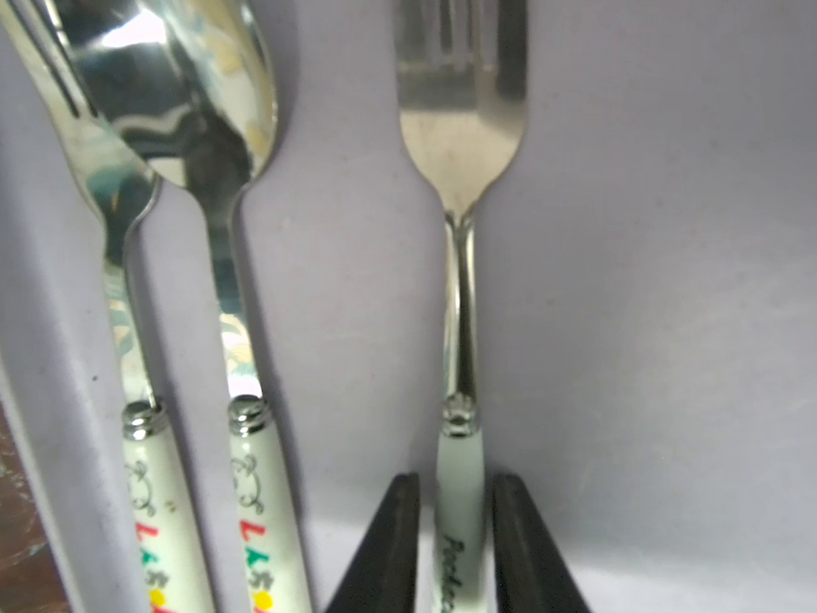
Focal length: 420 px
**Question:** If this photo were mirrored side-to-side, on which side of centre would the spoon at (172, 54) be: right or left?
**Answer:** Right.

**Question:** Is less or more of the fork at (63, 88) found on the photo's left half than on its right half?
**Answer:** More.

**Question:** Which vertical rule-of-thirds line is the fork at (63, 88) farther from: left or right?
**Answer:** Right.

